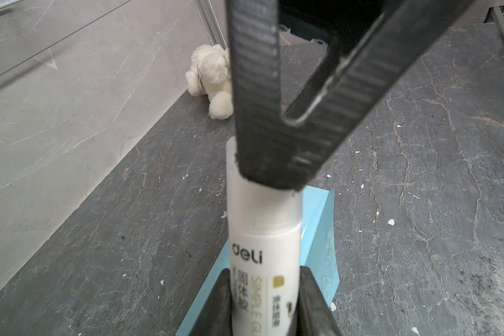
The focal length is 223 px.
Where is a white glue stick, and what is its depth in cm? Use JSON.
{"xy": [265, 244], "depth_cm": 6.6}
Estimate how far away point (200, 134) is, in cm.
49.3
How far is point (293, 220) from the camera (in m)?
0.068
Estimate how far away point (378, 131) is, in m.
0.356
